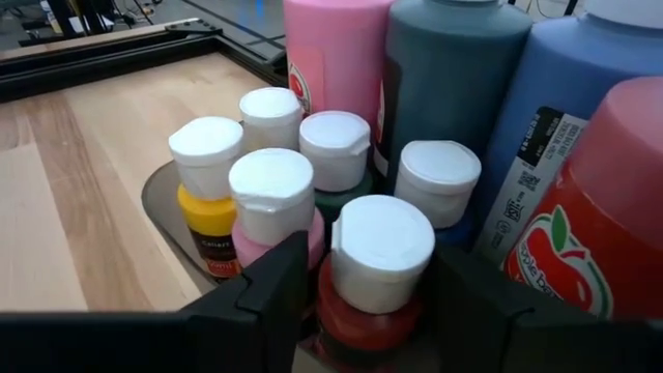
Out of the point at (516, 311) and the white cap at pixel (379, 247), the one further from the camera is the white cap at pixel (379, 247).
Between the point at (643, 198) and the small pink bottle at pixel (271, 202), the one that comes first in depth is the point at (643, 198).
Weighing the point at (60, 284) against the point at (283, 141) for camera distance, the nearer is the point at (283, 141).
